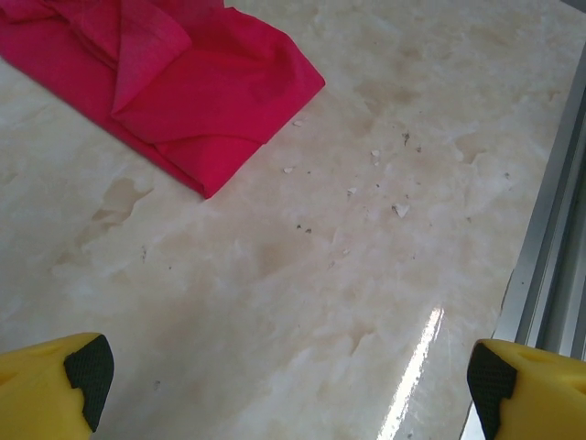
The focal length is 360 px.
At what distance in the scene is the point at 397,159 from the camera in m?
0.316

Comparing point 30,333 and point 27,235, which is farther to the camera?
point 27,235

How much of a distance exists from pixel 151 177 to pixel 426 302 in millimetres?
222

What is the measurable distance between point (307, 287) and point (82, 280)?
0.146 metres

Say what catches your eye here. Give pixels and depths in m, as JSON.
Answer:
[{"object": "metal rail", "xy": [549, 238], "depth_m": 0.307}, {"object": "pink-red shirt", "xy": [211, 102], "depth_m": 0.292}]

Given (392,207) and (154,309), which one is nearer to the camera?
(154,309)

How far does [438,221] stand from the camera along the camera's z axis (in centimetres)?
29.3

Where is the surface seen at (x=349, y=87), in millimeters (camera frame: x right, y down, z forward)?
(60, -131, 346)

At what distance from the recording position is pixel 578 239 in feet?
1.020

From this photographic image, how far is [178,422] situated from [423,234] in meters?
0.216

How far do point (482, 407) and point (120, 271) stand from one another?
0.704 feet

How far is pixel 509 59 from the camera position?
413mm

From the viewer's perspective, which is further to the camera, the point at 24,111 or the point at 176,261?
the point at 24,111

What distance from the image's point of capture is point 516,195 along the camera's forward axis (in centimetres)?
32.1

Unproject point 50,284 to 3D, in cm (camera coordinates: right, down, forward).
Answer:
(-14.8, 3.9, 22.4)

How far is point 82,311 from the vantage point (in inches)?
8.65

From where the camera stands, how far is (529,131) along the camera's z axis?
1.188 ft

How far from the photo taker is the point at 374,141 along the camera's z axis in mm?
321
